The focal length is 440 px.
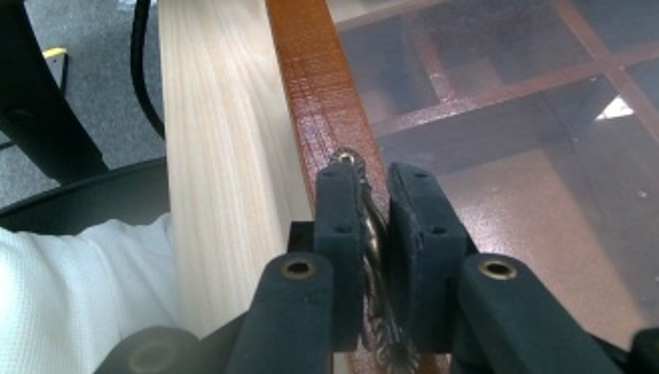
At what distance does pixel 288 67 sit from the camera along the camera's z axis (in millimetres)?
177

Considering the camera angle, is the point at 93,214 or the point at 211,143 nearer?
the point at 211,143

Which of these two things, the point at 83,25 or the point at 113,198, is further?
the point at 83,25

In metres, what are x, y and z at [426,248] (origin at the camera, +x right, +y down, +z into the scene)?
(0.017, 0.011, 0.078)

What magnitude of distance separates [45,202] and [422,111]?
403mm

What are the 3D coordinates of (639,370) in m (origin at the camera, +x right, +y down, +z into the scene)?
(0.040, 0.024, 0.056)

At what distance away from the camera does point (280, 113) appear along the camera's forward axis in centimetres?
25.7

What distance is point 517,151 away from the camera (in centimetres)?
18.0

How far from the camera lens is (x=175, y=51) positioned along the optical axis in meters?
0.298

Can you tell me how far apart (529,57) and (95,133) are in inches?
46.16

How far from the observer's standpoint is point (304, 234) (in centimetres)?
8.9

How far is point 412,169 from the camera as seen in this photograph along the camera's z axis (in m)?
0.104

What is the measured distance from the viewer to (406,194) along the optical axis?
0.091 metres

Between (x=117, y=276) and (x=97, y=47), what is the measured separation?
4.032 ft

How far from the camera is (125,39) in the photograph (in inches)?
50.65

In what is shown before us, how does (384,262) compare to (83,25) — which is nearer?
(384,262)

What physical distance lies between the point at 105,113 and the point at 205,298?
111.7 cm
